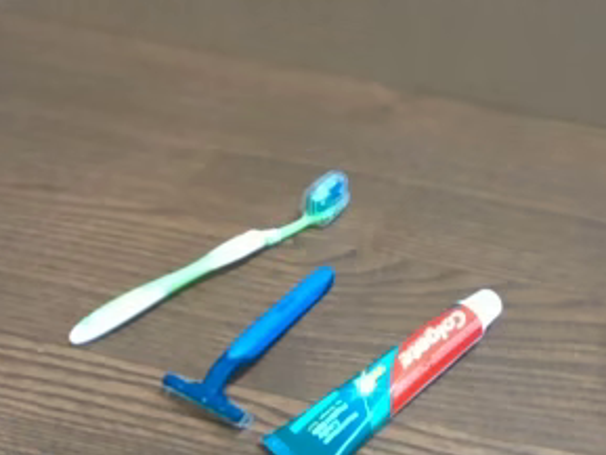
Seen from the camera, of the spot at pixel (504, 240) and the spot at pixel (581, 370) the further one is the spot at pixel (504, 240).
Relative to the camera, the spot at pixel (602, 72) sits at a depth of 55.6cm.
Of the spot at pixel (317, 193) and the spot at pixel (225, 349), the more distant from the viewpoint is the spot at pixel (317, 193).
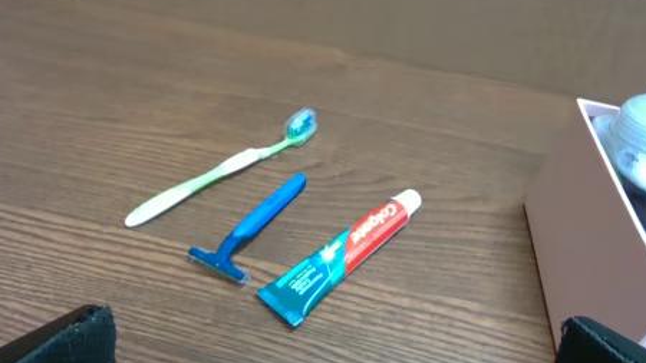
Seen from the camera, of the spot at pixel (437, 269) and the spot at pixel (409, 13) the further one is the spot at pixel (409, 13).
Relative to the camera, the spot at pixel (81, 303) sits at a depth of 27.0cm.
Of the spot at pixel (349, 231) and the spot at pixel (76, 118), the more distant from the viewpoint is the spot at pixel (76, 118).
